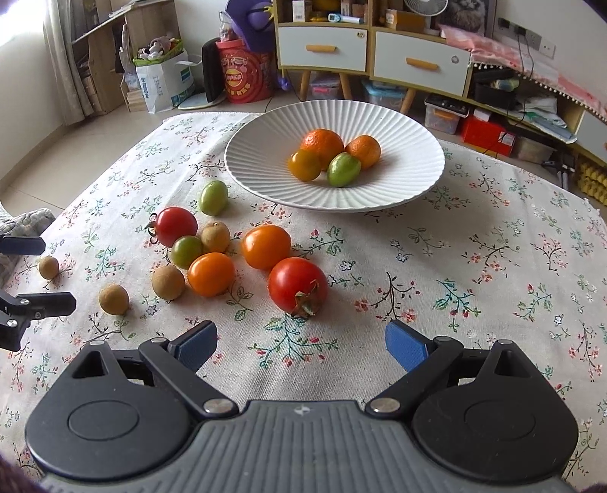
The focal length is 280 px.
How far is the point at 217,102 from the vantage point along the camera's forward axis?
122.1 cm

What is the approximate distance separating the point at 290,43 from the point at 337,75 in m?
0.245

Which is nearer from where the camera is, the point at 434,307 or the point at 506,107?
the point at 434,307

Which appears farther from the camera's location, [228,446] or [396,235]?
[396,235]

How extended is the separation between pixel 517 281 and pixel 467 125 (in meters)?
1.011

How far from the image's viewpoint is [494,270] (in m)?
0.200

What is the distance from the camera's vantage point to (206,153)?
31.7 cm

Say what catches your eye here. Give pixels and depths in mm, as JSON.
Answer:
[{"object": "white bowl", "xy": [265, 151], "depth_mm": 275}, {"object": "tablecloth", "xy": [474, 265], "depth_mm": 206}, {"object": "red tomato", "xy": [298, 286], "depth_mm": 166}]

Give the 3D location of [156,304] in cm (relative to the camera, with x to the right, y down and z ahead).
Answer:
(-11.4, 3.7, 19.9)

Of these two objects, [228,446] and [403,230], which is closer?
[228,446]

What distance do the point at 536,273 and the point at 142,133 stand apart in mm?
1550

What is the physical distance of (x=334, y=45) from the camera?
2.783 feet

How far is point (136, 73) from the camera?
1144mm

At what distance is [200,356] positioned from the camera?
0.346 feet

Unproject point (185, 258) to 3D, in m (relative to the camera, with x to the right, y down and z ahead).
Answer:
(-0.089, 0.000, 0.206)

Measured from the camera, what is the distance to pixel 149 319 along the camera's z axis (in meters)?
0.191

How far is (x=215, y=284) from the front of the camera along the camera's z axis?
18.8cm

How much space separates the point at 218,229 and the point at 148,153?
0.251 metres
